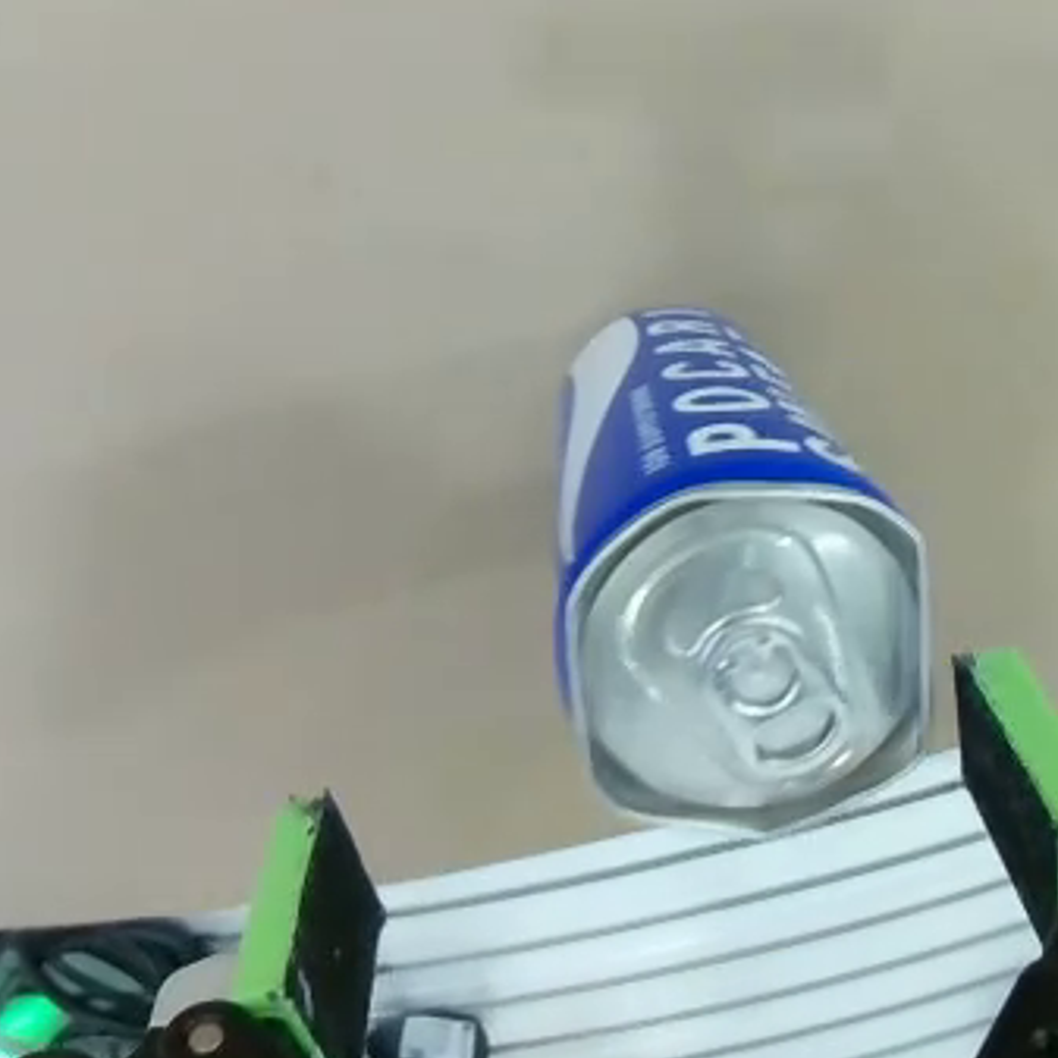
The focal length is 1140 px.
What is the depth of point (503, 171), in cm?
24.2
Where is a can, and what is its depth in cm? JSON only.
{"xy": [739, 607], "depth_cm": 14.5}
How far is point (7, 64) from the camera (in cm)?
22.7
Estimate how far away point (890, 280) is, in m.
0.255
